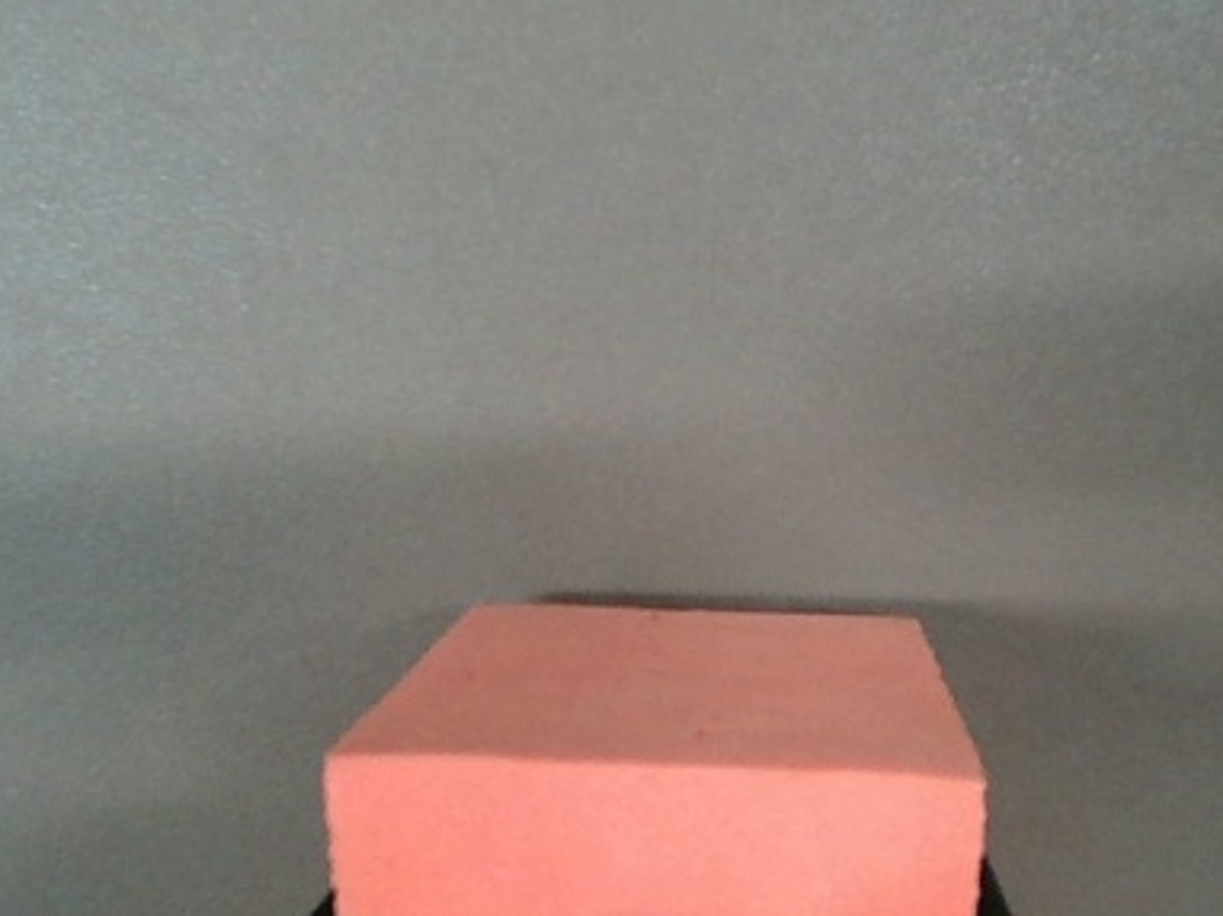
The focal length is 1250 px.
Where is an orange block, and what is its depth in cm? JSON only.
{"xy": [654, 853], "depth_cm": 11.4}
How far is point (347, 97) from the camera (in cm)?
17.3
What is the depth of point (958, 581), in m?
0.18
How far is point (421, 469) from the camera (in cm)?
18.0
